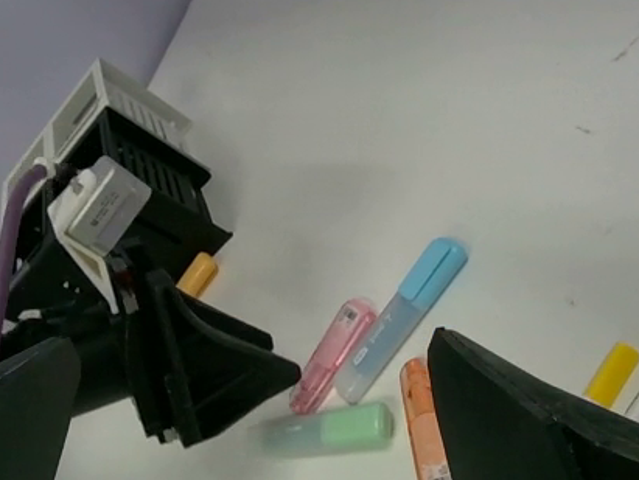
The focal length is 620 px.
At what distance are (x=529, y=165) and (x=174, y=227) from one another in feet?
0.958

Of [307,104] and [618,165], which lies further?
[307,104]

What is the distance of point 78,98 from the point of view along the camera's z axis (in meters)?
0.633

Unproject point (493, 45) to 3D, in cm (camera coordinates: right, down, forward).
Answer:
(12.0, -13.5, 44.2)

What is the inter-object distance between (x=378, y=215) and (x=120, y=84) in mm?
330

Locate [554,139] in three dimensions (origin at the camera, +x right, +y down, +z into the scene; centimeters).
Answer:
(13.8, -5.9, 37.4)

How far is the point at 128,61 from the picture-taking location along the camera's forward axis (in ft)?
2.762

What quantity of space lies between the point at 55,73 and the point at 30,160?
19.1 cm

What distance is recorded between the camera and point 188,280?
0.539m

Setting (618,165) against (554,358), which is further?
(618,165)

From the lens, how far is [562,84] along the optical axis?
38.8 cm

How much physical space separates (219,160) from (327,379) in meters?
0.305

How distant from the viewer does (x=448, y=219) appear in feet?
1.314

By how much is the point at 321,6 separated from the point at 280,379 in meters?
0.411

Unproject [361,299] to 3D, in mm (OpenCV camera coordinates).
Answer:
(28, 40, 419)

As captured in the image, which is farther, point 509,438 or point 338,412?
point 338,412

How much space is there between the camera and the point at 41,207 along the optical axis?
571 mm

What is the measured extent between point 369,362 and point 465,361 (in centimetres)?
26.3

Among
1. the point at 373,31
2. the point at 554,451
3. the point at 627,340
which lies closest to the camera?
the point at 554,451

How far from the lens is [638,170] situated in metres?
0.332

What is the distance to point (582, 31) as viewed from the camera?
396 millimetres

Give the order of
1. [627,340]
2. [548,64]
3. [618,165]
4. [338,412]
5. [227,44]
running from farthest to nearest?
1. [227,44]
2. [548,64]
3. [338,412]
4. [618,165]
5. [627,340]

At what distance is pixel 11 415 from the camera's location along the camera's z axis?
107 mm
